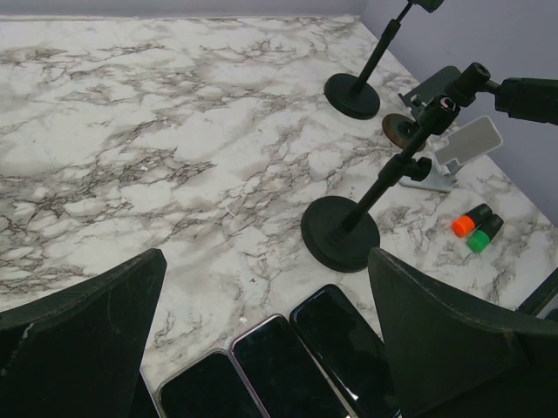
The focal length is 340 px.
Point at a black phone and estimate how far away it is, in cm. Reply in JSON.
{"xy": [291, 387], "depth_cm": 33.7}
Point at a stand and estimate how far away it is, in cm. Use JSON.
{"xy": [350, 93], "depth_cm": 63.3}
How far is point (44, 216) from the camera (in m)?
0.356
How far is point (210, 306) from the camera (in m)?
0.363
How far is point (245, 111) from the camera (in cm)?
54.1
